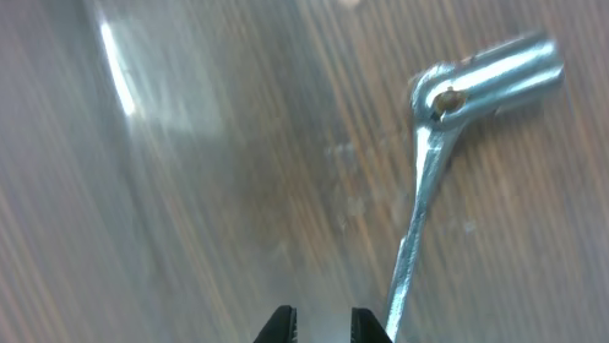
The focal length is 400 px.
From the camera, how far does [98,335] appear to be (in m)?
0.150

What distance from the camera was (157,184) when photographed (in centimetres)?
13.6

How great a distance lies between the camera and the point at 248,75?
0.124 metres

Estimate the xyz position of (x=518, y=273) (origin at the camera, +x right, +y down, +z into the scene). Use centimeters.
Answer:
(6.6, 3.2, 11.8)

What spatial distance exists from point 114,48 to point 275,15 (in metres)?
0.054

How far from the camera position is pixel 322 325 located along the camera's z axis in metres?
0.133

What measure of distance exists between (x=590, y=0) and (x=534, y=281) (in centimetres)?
8.1

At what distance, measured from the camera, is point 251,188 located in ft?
0.425

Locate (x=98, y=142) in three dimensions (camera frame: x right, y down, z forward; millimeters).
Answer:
(-69, -10, 137)

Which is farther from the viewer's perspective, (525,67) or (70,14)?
(70,14)

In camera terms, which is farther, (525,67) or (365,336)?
(525,67)

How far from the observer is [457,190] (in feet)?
0.385

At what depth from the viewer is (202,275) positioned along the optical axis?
0.138 metres

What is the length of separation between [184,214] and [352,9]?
8.4 cm

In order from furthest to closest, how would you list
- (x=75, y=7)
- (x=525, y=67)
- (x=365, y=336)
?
(x=75, y=7) → (x=525, y=67) → (x=365, y=336)

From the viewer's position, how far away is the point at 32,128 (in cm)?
14.1

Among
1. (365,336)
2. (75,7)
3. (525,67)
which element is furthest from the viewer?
(75,7)

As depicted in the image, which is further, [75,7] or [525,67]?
[75,7]

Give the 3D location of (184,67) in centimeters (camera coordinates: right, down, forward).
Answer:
(-3.7, -3.2, 12.7)

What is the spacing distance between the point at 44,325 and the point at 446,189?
15.6 cm

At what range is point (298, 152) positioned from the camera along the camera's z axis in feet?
0.409

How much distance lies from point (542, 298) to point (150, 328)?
5.26 inches

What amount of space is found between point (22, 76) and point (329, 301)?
0.128 m
